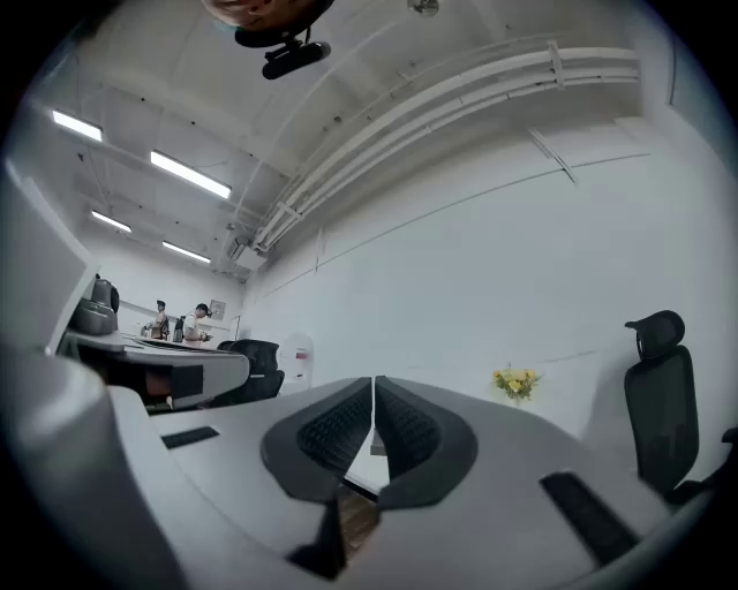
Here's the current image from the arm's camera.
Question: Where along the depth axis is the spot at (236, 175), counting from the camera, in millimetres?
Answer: It's roughly 2274 millimetres from the lens.

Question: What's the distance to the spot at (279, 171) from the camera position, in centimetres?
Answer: The camera is 231.4 centimetres from the spot at (279, 171).

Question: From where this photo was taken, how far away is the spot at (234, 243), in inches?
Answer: It's roughly 117.5 inches from the lens.

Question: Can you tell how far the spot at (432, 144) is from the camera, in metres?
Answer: 1.468 metres, roughly.

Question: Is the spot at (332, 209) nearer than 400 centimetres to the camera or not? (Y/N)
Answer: Y

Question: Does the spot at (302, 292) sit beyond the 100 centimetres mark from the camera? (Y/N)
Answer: Y

